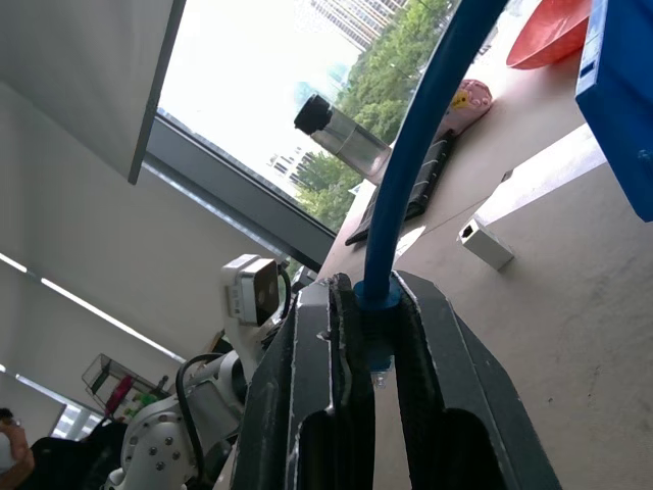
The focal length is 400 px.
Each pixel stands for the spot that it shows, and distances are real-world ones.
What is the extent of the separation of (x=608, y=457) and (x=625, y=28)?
199 mm

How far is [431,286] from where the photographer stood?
0.280 feet

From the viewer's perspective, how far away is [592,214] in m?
0.23

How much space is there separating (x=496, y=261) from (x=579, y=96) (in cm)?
13.2

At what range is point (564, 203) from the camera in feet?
0.87

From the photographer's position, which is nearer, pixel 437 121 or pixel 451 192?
pixel 437 121

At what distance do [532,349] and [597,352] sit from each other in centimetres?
3.8

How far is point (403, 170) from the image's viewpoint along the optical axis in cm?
6.9

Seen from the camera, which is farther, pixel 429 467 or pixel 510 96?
pixel 510 96

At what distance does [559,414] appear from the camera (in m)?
0.18

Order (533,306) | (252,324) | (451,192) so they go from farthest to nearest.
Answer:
(451,192), (252,324), (533,306)

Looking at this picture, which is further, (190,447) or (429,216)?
(429,216)

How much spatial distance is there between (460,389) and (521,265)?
233 mm

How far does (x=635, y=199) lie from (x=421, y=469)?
181 millimetres

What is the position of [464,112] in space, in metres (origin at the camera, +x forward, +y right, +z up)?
(0.506, 0.179, 0.167)

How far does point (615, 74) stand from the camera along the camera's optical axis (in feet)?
0.60

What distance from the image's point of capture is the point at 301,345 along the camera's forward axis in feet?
0.23

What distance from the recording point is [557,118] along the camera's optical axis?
33.7 cm

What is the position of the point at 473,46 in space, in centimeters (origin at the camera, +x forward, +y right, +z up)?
(6.2, 2.3, 3.1)

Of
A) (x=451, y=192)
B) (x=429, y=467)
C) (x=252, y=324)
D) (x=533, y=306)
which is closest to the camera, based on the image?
(x=429, y=467)

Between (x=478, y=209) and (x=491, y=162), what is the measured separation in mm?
67

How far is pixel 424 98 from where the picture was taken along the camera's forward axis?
6.5 cm

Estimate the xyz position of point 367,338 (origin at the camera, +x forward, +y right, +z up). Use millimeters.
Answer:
(87, 10, -20)
